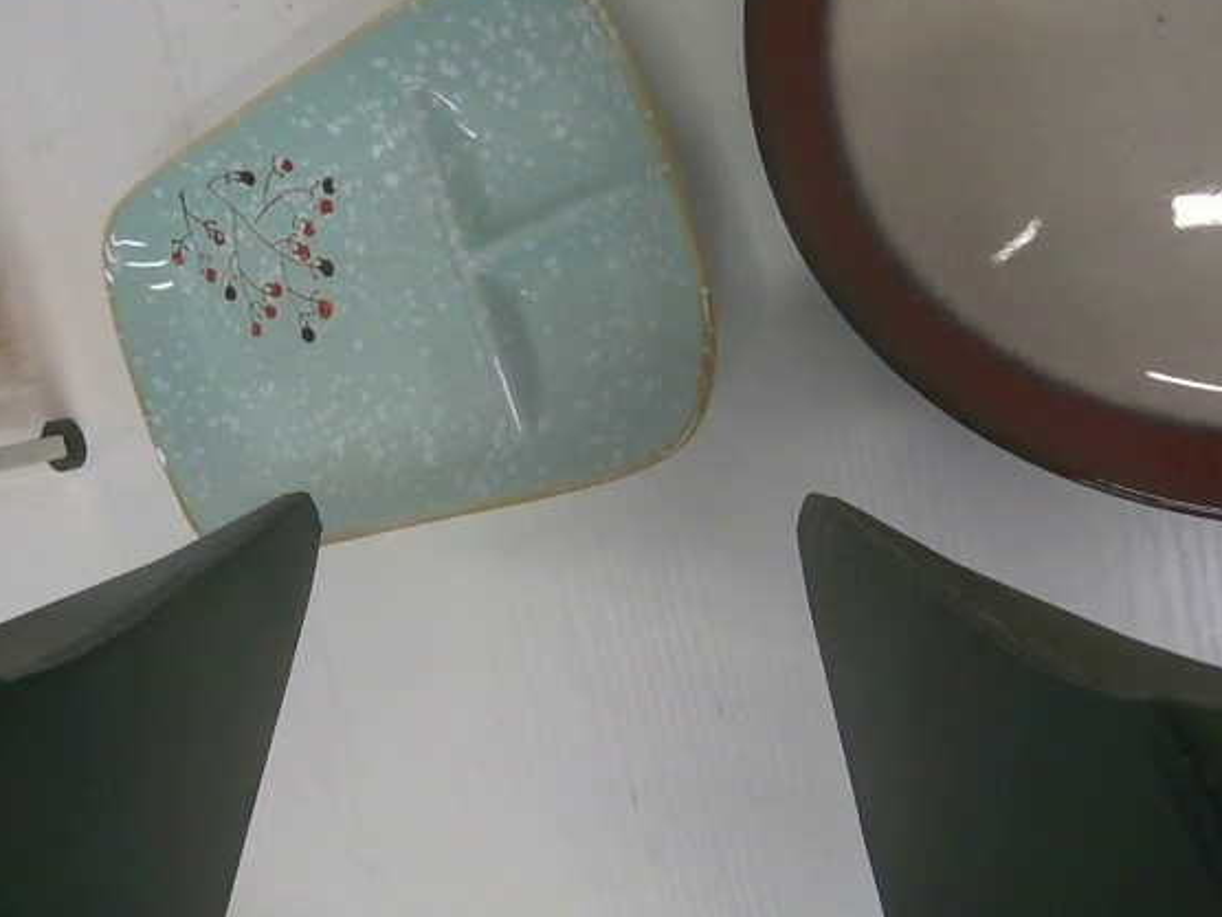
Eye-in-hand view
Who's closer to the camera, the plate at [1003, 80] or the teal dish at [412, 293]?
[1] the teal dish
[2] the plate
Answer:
2
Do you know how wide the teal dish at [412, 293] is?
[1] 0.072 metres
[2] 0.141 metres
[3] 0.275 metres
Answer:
2
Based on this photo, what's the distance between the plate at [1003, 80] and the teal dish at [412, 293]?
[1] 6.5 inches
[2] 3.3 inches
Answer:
1
